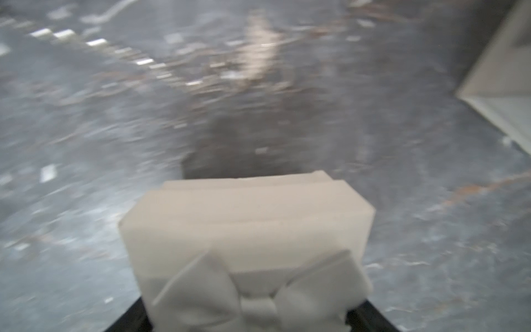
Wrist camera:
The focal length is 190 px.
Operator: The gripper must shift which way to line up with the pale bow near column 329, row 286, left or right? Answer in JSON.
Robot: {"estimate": "right"}
